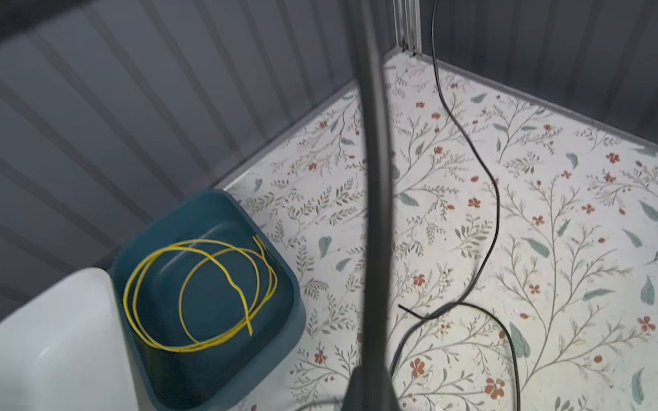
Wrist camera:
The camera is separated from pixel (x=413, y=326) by 37 cm.
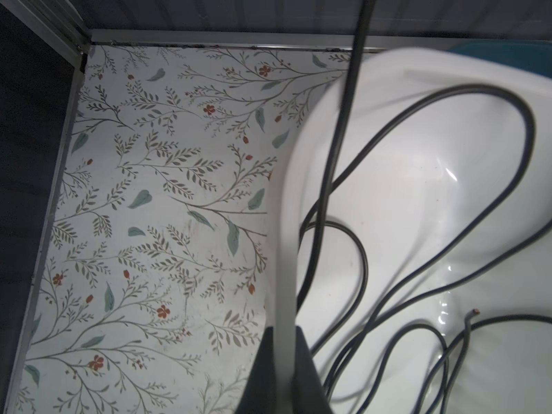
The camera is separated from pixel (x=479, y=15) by 31 cm.
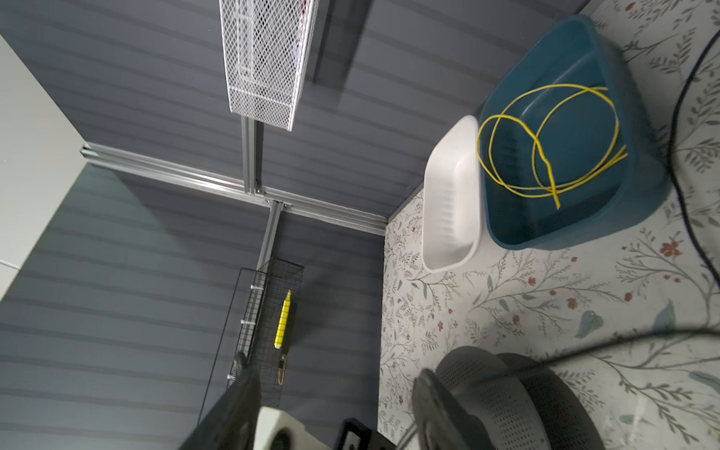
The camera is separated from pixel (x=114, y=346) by 61 cm.
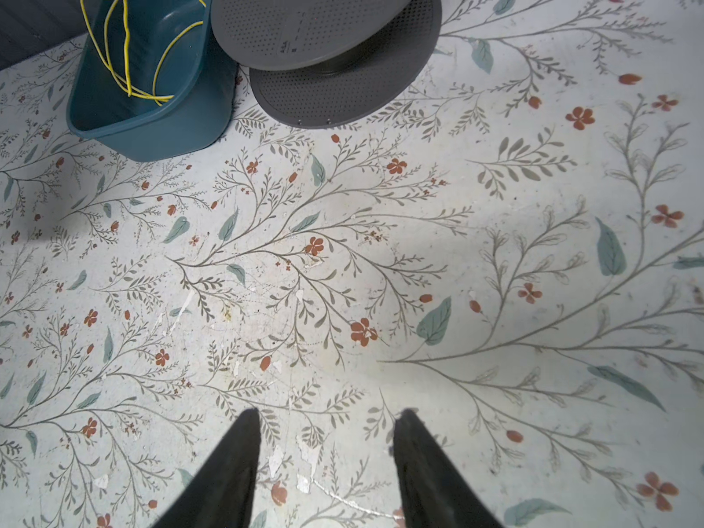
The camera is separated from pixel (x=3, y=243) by 35 cm.
